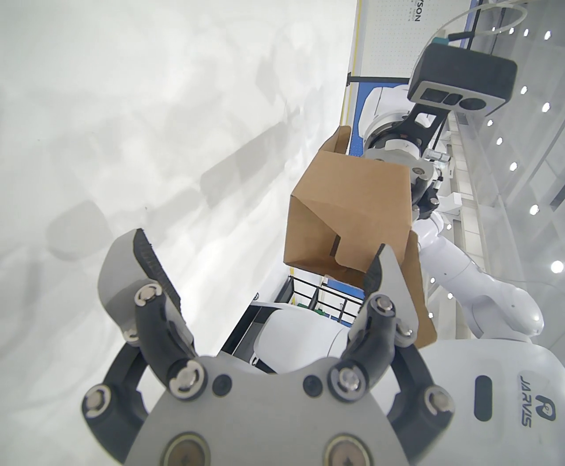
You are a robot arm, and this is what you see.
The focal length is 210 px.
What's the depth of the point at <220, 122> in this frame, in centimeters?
19.3 centimeters
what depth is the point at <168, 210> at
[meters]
0.172 meters
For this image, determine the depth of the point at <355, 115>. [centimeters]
260.8 centimeters
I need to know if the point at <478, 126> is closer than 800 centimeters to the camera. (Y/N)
Y
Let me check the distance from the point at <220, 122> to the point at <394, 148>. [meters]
0.181 meters
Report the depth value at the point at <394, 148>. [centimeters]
21.9 centimeters
